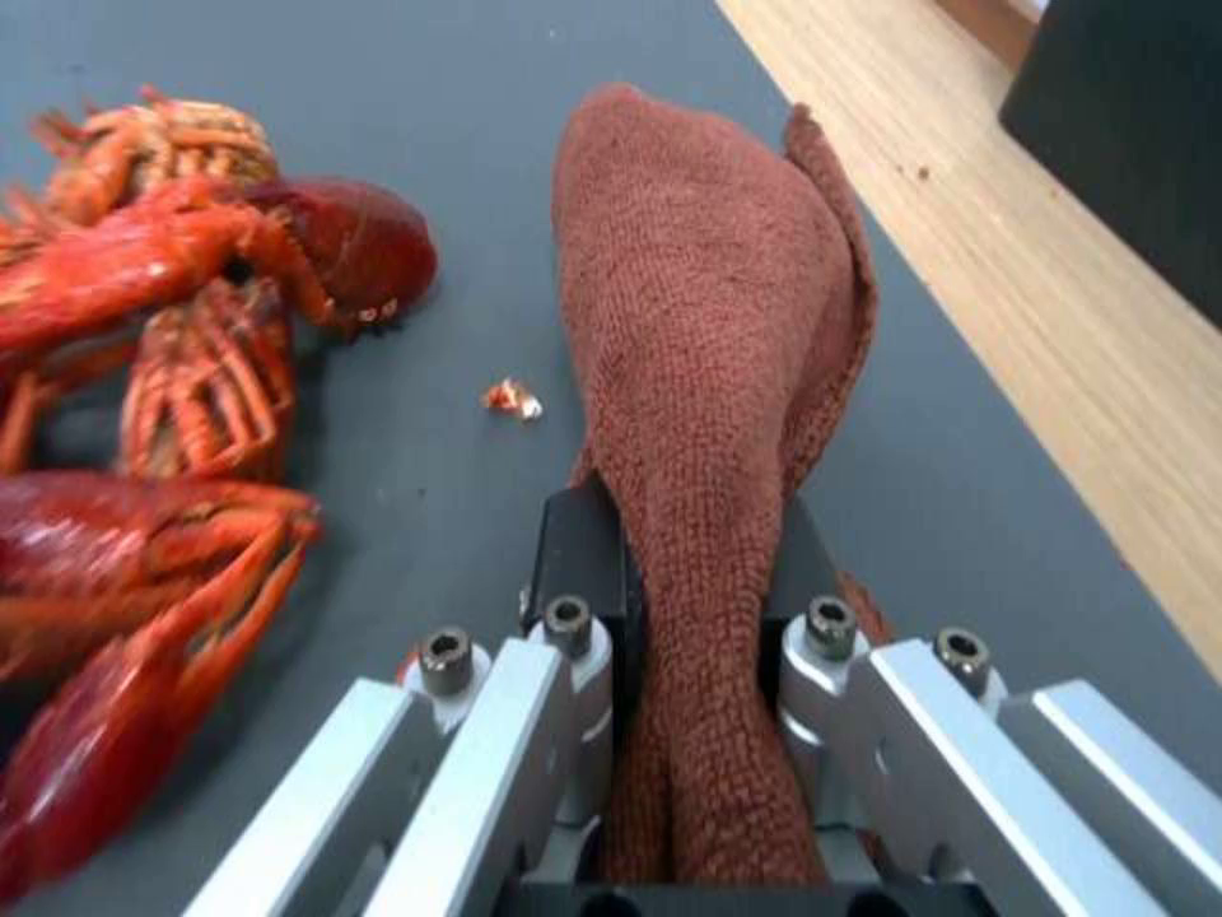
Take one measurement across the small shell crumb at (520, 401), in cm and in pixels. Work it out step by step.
Physical span ≈ 1.6 cm
Opposite edges: (488, 390), (543, 409)
Apparent span = √((543 − 488)² + (409 − 390)²) = 58 px
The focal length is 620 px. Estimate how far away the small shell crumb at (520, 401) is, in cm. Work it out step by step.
Distance = focal length × physical span / apparent span = 620 × 1.6 / 58 = 17.1 cm
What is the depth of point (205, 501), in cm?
13.2
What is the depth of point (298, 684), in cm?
12.8
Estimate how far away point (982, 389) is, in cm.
22.1
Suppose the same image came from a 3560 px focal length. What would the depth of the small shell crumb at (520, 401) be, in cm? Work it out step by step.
Distance = focal length × physical span / apparent span = 3560 × 1.6 / 58 = 98.2 cm
